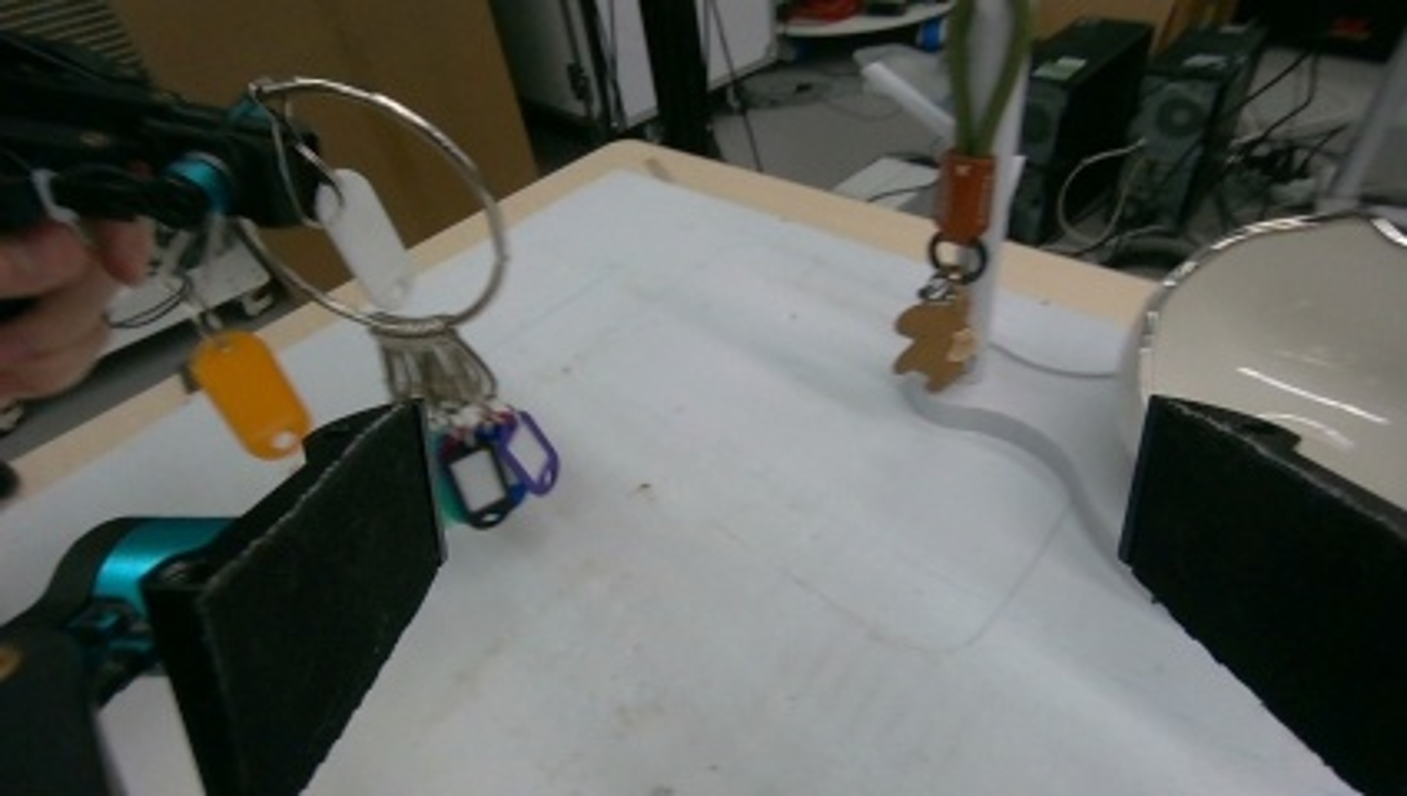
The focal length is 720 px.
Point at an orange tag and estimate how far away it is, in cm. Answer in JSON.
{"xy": [970, 174], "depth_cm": 28.2}
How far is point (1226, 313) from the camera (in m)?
0.291
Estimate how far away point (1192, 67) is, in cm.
137.2
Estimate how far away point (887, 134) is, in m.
2.142
